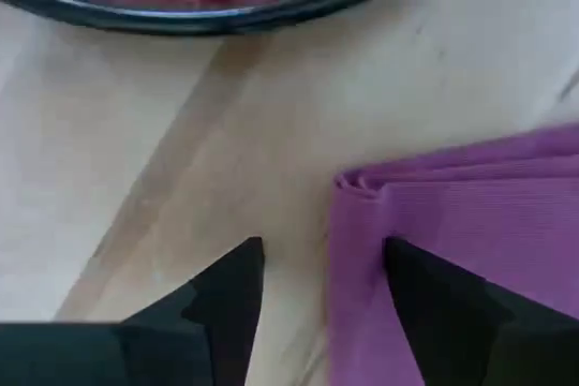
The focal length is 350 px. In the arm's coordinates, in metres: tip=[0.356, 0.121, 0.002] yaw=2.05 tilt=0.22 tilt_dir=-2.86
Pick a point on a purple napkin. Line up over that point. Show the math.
Purple napkin: pixel (516, 204)
Spot straight below the gripper: (330, 255)
Offset right in the picture: about 0.059 m
Offset up in the picture: about 0.017 m
Picture right, in the arm's axes = (cos(yaw), sin(yaw)) = (cos(2.05), sin(2.05)) = (-0.461, 0.887)
Picture up, in the arm's axes = (-sin(yaw), cos(yaw)) = (-0.887, -0.461)
Move = offset right * picture right + offset up * picture up = 0.059 * (-0.461, 0.887) + 0.017 * (-0.887, -0.461) = (-0.042, 0.044) m
Target = tip + move = (0.356, 0.121) + (-0.042, 0.044) = (0.314, 0.165) m
Length of the move = sqrt((-0.042)^2 + 0.044^2) = 0.061 m
Lined up already (within 0.02 m)? 0.061 >= 0.02, so no
